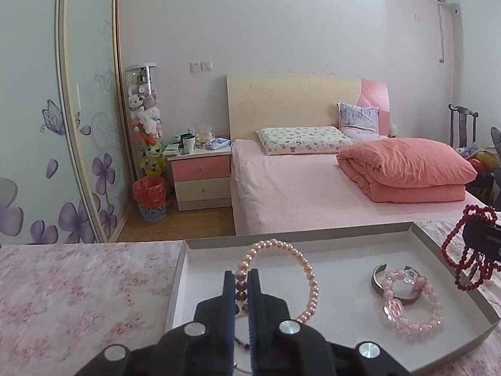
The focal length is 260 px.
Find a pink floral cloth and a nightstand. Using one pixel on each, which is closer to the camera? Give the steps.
Pink floral cloth: at (42, 309), depth ≈ 23.8 cm
Nightstand: at (200, 175), depth ≈ 188.7 cm
Comparison: 23.8 < 188.7
Closer: pink floral cloth
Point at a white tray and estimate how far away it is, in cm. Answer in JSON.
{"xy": [343, 256], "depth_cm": 31.3}
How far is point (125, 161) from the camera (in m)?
1.988
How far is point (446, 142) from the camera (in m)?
2.277
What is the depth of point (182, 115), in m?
1.998
